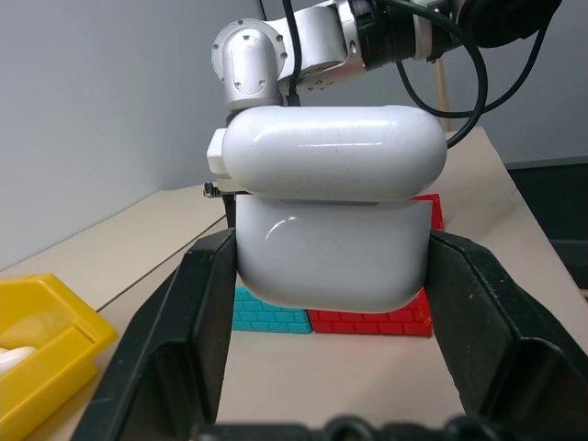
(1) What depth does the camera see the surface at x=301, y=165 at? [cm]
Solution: Its depth is about 7.9 cm.
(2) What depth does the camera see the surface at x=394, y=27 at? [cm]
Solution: Its depth is about 27.5 cm.
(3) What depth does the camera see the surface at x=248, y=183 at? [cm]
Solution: Its depth is about 8.4 cm.
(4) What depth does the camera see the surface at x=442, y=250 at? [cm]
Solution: Its depth is about 8.7 cm.
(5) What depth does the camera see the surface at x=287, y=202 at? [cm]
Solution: Its depth is about 9.0 cm.
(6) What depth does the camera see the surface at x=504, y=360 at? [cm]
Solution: Its depth is about 6.1 cm.
